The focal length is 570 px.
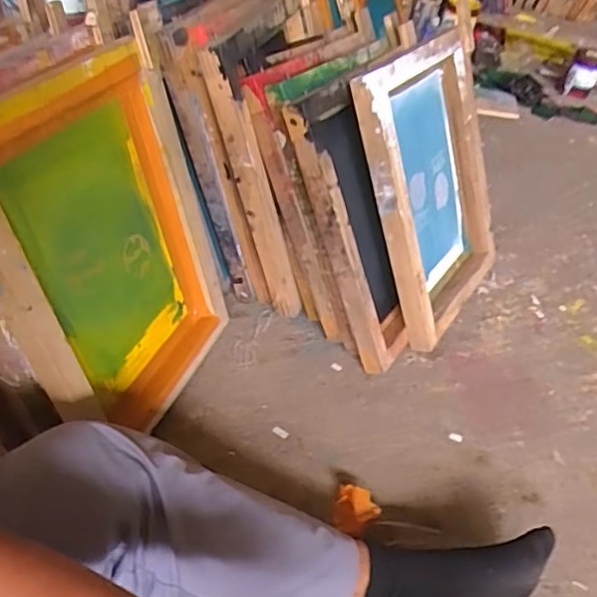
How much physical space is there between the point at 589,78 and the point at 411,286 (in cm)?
141.3

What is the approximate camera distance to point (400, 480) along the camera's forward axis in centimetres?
84.2

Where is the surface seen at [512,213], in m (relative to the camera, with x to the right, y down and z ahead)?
(0.518, -0.202, 1.456)

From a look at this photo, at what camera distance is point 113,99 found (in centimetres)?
72.1

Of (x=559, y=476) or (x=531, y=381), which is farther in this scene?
(x=531, y=381)

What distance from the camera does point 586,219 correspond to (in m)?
1.506

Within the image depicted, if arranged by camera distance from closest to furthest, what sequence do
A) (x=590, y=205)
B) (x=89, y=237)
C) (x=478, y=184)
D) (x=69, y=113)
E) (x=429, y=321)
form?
1. (x=69, y=113)
2. (x=89, y=237)
3. (x=429, y=321)
4. (x=478, y=184)
5. (x=590, y=205)

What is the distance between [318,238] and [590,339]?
1.960 ft

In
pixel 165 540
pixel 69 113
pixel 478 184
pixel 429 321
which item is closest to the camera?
pixel 165 540

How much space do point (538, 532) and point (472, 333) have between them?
1.507 ft

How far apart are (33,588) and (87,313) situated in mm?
440

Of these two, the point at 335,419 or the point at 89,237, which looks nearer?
the point at 89,237

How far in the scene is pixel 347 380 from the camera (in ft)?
3.233

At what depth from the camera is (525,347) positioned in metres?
1.109

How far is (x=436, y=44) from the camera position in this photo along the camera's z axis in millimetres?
1011

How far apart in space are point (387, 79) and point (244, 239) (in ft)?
1.158

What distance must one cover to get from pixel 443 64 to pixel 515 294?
18.51 inches

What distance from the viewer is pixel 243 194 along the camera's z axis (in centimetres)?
93.4

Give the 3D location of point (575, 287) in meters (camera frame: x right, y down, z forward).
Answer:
(0.586, -0.020, 1.268)

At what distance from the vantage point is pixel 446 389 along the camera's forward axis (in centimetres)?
100.4

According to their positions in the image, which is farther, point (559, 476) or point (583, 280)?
point (583, 280)

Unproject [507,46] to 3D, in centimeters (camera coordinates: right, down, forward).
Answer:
(74.8, -90.0, 220.7)

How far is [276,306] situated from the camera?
1.064 m
